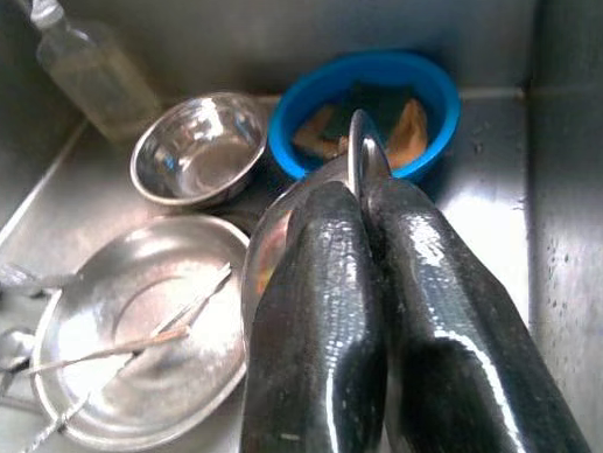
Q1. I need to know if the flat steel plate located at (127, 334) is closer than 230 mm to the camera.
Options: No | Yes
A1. No

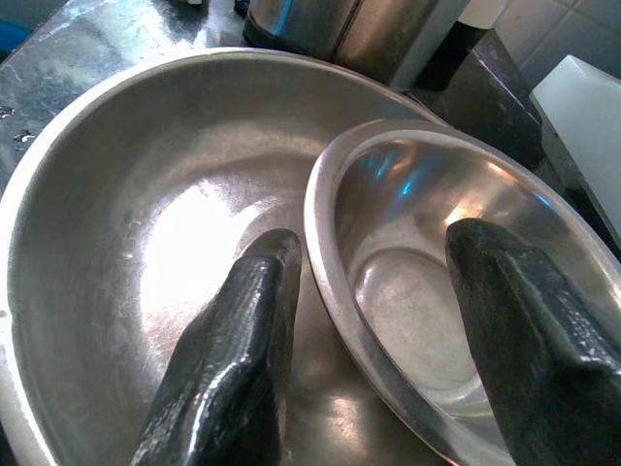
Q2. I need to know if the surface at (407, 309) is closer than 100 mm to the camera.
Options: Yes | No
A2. No

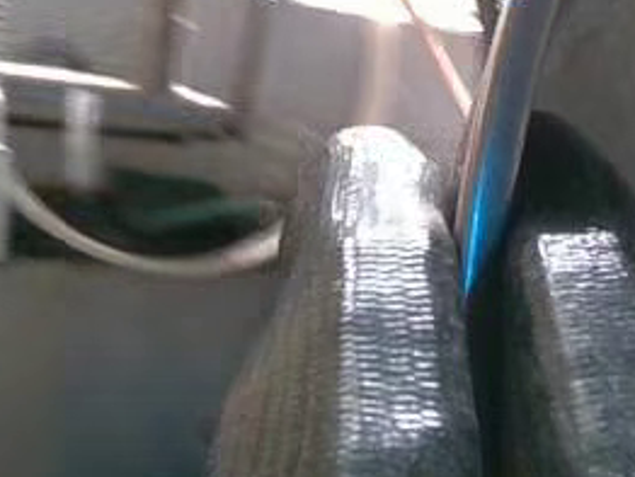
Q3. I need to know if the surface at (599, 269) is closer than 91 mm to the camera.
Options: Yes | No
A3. Yes

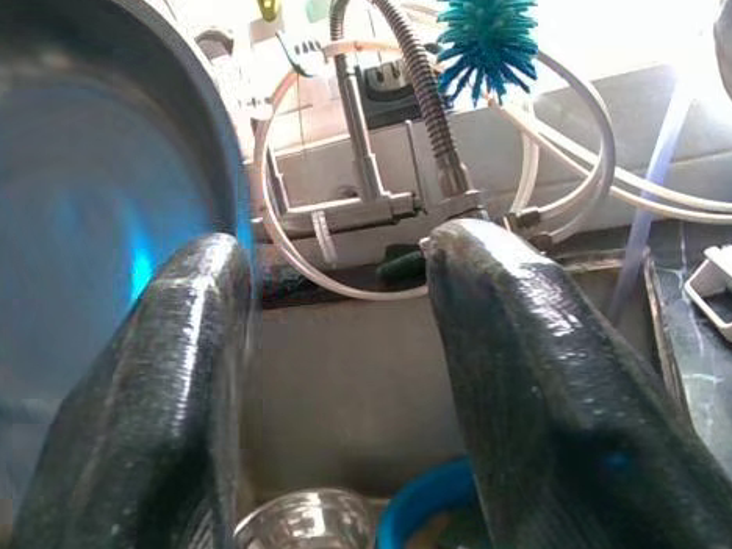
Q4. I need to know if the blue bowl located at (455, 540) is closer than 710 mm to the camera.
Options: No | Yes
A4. Yes

